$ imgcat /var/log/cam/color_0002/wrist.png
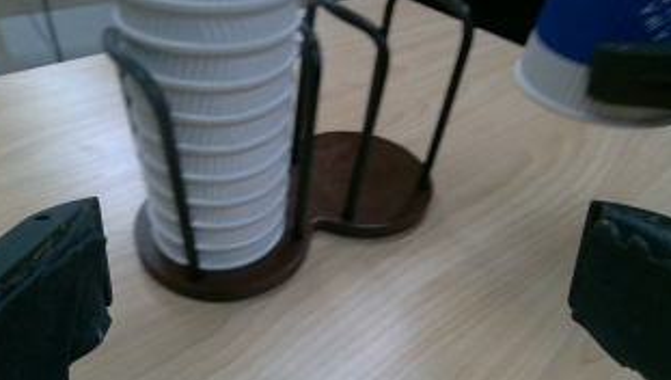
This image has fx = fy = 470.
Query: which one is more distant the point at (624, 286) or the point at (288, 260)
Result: point at (288, 260)
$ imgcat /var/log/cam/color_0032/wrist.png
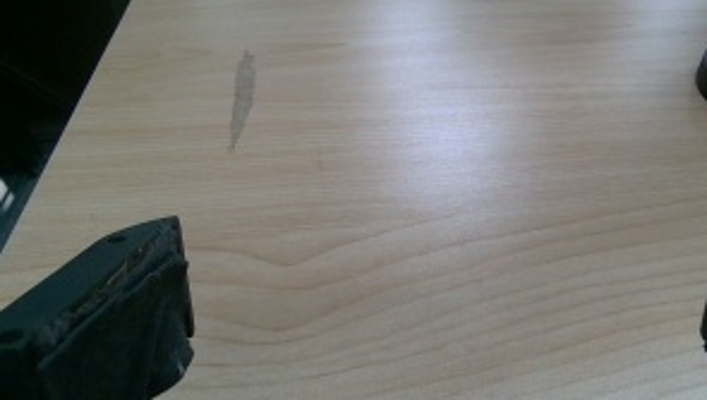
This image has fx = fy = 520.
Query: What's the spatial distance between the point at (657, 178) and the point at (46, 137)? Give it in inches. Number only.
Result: 55.7
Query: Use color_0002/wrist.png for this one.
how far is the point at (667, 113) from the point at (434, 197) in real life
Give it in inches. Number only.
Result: 6.2
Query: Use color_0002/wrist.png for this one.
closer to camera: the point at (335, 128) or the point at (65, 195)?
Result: point at (65, 195)
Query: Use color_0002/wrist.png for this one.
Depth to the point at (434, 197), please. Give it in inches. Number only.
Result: 13.5
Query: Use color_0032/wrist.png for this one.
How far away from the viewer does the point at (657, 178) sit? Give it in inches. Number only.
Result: 7.7
